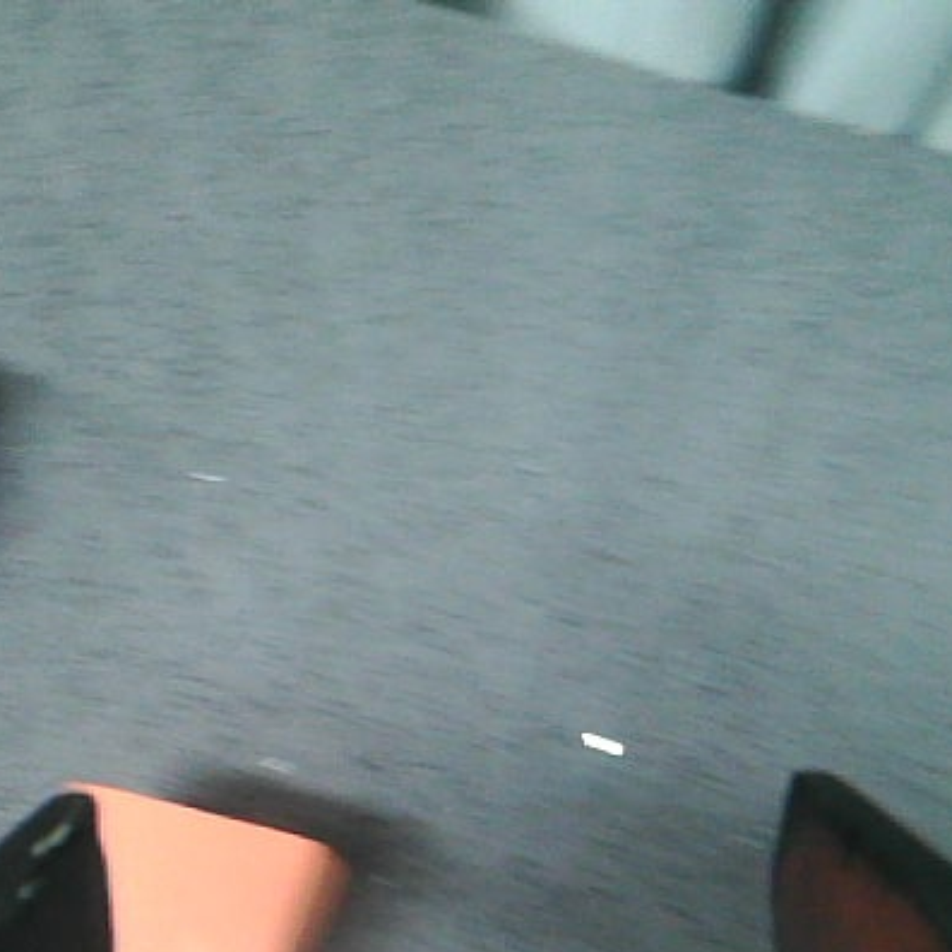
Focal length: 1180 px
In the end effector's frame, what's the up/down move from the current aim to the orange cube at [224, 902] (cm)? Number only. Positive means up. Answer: -9.5
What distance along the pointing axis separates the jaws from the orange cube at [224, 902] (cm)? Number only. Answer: 12.0
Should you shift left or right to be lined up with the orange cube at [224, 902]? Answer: left
